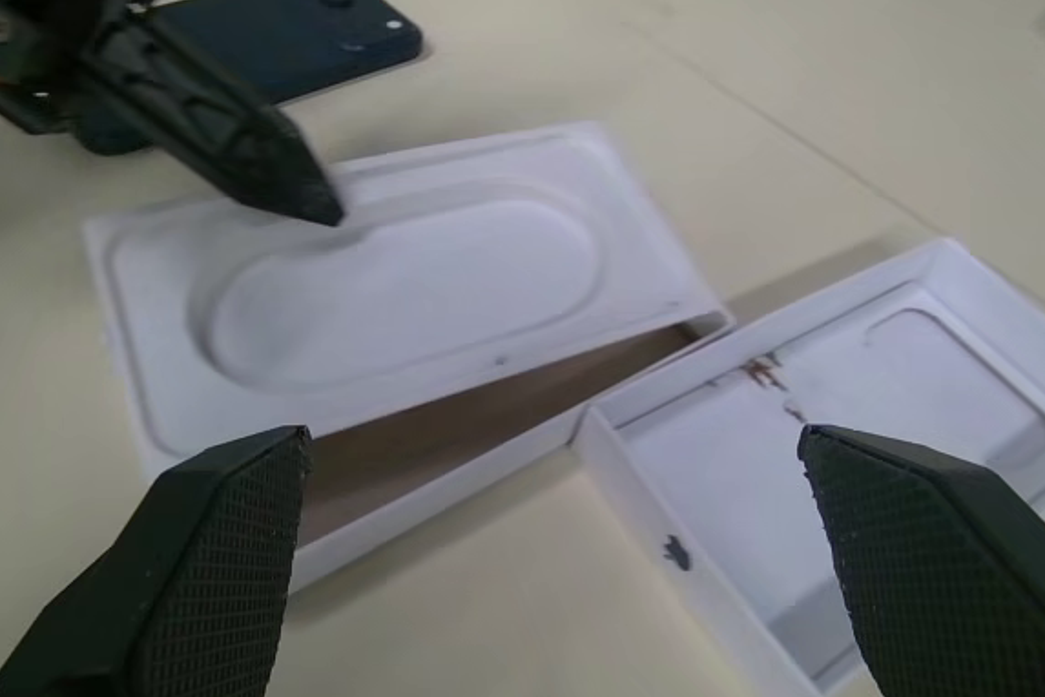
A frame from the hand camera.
(1) Looking at this picture, how long is the lid near 489,260?
Solution: 17.5 cm.
